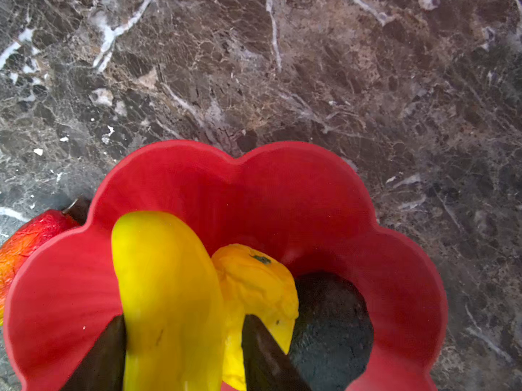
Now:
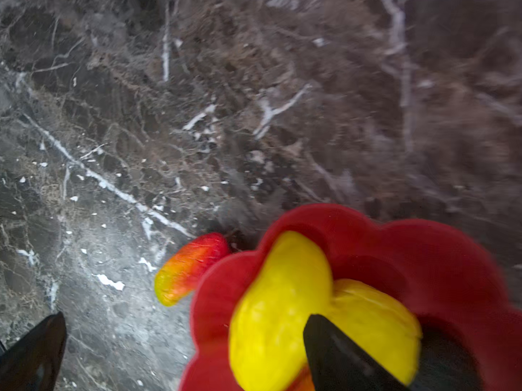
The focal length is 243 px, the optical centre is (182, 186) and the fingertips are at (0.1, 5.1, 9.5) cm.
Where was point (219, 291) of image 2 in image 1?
[54, 290]
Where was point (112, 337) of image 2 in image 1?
out of view
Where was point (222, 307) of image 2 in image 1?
[61, 312]
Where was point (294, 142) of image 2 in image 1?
[148, 71]
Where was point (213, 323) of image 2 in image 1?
[44, 341]
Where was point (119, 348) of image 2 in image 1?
out of view
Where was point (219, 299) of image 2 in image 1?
[53, 301]
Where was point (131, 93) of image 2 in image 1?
out of view
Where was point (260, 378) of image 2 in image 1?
out of view
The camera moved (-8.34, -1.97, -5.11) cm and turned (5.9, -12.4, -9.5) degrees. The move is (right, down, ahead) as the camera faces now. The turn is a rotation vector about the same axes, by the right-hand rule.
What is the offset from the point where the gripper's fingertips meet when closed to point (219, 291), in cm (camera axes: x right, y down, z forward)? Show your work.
In image 1: (54, 290)
Lens distortion: small
Without the rotation = (54, 290) rotated by (-5.9, 12.4, 9.5) degrees = (95, 292)
Parallax in x = 95 - 219 = -124 px
Pixels from centre = 95 - 182 = -87 px
Depth = (focal length · move right - pixels from centre · move ahead) / parallax = (243 · (-8.34) - (-87) · (-5.11)) / (-124) = (-2026.62 - 444.57) / (-124) = -2471.19 / (-124) = 19.9 cm
Right of the camera ≈ 3.0 cm
Down from the camera ≈ 8.1 cm
From the fingertips = (right, down, depth) - fingertips = (3.0, 8.1, 19.9) - (0.1, 5.1, 9.5) = (2.9, 3.0, 10.4) cm
Between the fingers? no
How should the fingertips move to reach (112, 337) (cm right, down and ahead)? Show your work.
In image 1: out of view, so can't triangulate
Estimated depth ≈ 25.0 cm
Right of the camera ≈ -7.3 cm
Down from the camera ≈ 14.6 cm
From the fingertips = (right, down, depth) - fingertips = (-7.3, 14.6, 25.0) - (0.1, 5.1, 9.5) = (-7.4, 9.5, 15.5) cm
Between the fingers? no
